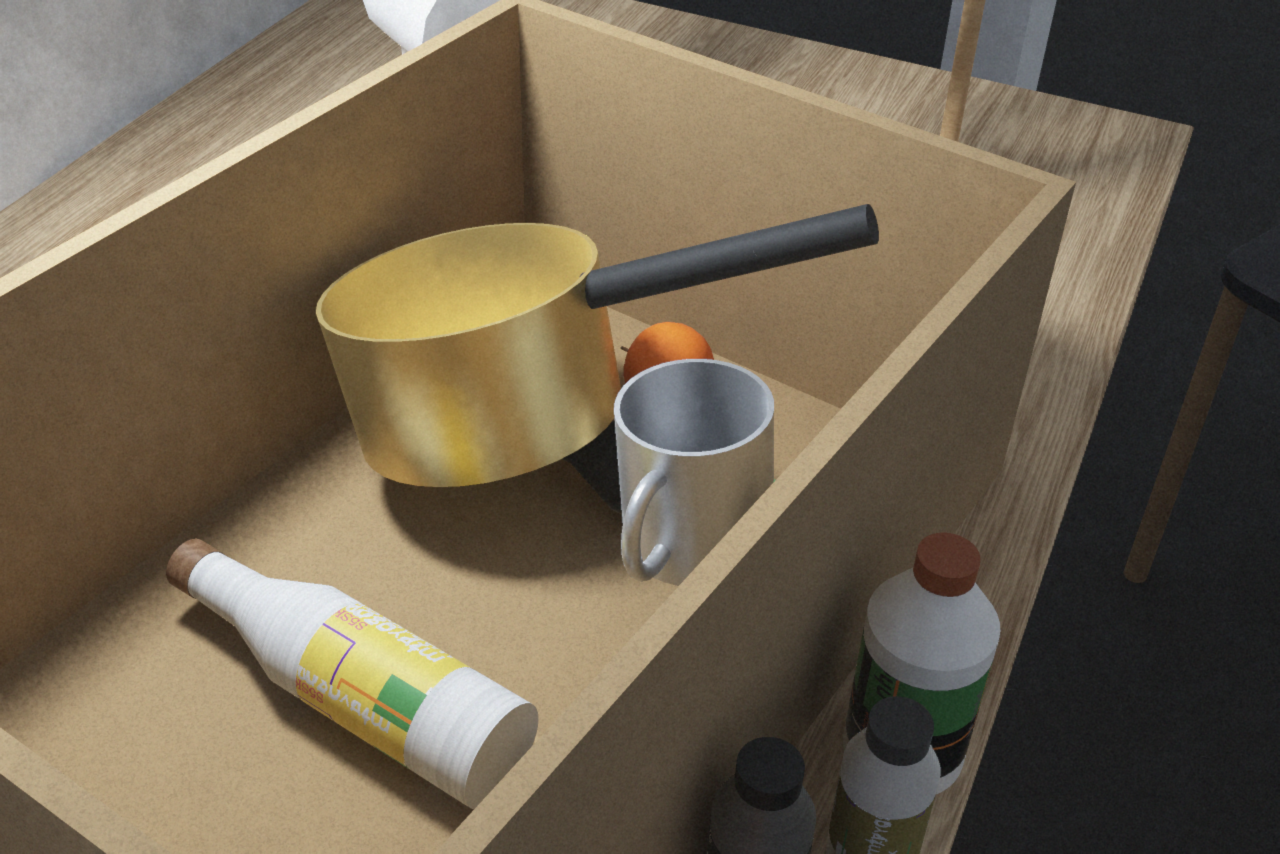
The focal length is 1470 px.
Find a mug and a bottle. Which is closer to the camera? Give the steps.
Mug: at (689, 481), depth ≈ 74.9 cm
Bottle: at (763, 803), depth ≈ 63.7 cm
Comparison: 63.7 < 74.9
Answer: bottle
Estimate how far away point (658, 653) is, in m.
0.559
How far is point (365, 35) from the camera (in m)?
1.411
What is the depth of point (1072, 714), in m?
1.637
